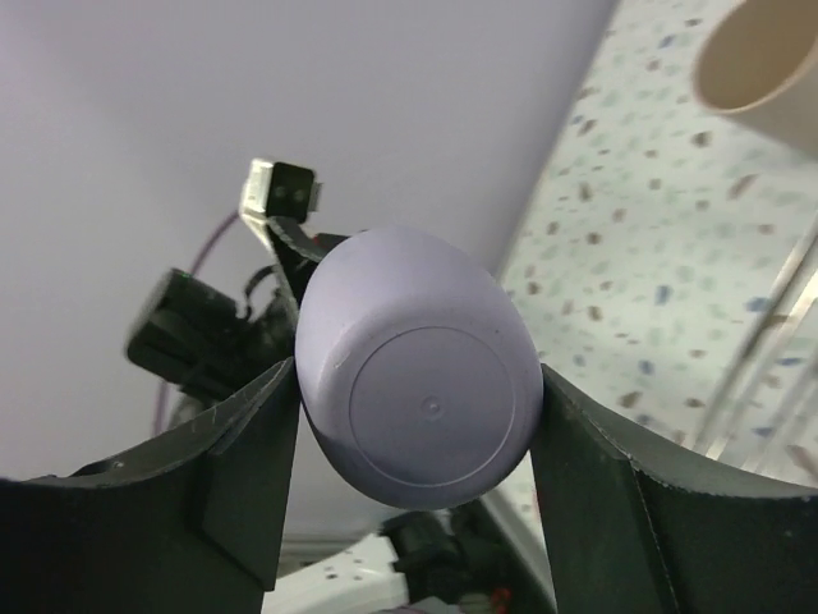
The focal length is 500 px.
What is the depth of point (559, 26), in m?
0.664
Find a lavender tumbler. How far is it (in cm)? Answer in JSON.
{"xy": [428, 333], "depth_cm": 10.9}
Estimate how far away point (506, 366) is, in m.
0.113
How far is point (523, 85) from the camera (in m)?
0.679
